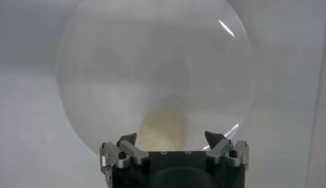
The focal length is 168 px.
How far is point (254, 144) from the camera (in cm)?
32.1
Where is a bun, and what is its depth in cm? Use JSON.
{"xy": [163, 127], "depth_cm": 28.9}
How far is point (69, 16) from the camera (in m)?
0.26
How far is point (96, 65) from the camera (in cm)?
26.3
